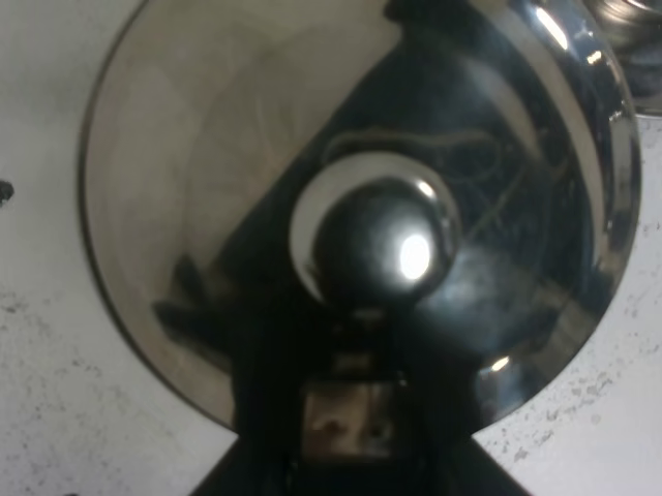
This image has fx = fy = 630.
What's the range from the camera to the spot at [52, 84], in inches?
Around 6.8in.
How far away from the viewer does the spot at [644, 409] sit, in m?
Depth: 0.193m.
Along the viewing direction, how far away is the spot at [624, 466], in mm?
195mm or so.
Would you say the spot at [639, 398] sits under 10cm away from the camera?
Nope.
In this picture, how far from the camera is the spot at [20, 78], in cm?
17.1cm from the camera.
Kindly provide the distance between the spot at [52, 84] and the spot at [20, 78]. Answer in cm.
About 0.9cm, straight-line.
